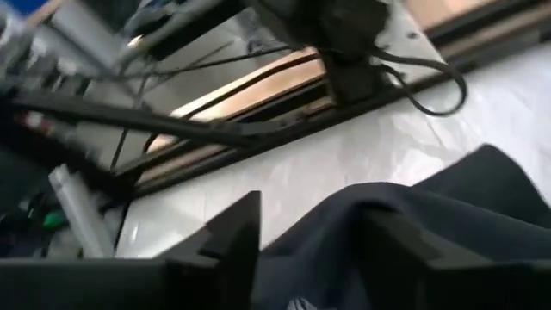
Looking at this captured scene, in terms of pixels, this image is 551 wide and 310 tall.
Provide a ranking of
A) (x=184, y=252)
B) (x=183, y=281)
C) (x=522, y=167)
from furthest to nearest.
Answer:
1. (x=522, y=167)
2. (x=184, y=252)
3. (x=183, y=281)

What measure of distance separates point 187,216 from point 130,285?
0.323 meters

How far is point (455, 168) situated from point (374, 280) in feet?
0.571

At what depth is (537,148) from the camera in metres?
0.202

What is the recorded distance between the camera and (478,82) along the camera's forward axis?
249 mm

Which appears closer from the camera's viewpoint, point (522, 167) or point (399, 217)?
point (399, 217)

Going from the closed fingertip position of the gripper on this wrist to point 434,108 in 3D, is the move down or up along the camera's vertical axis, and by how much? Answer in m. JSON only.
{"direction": "up", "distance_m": 0.064}

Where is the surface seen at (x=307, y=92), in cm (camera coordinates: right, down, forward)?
(3.9, -7.9, 34.3)

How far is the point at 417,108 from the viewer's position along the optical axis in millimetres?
266

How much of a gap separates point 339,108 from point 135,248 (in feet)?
1.002

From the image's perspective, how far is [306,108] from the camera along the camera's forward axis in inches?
12.86

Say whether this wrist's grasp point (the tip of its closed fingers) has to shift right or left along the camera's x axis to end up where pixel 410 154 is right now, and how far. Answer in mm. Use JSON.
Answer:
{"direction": "right", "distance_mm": 109}

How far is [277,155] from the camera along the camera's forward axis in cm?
32.2

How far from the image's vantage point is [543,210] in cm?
18.1

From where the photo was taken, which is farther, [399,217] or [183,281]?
[399,217]

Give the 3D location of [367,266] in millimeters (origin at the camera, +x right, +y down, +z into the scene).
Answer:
(29, 34, 87)

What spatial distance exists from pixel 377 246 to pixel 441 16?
0.311 m

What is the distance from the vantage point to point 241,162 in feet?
1.126

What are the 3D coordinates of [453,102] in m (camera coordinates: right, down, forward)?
(0.162, -0.050, 0.252)

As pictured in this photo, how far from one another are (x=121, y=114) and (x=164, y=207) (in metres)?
0.134

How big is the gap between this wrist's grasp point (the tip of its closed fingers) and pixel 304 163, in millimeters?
190

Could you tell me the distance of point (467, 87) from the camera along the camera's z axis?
25.1cm

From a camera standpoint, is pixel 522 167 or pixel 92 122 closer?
pixel 522 167

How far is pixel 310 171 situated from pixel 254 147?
0.257ft

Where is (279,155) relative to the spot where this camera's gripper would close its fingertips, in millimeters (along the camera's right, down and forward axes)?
(-6, -20, 211)

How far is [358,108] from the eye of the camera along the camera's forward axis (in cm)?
29.3

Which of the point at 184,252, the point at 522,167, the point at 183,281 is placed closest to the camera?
the point at 183,281
